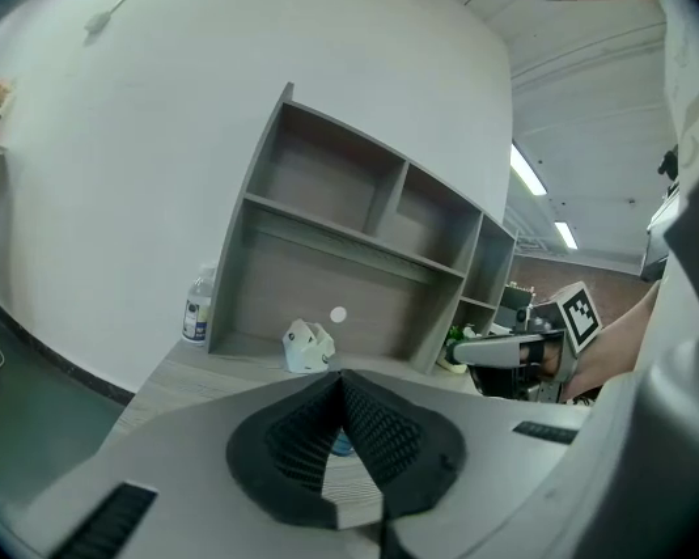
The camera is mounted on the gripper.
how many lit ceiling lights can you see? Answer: There are two lit ceiling lights.
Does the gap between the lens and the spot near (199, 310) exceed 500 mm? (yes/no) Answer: no
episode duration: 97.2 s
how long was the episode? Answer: The episode lasted 97.2 s.
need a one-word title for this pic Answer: Shelving
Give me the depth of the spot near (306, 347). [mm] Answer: roughly 429 mm
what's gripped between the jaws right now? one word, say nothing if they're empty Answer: Nothing
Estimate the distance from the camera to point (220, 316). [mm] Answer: roughly 401 mm
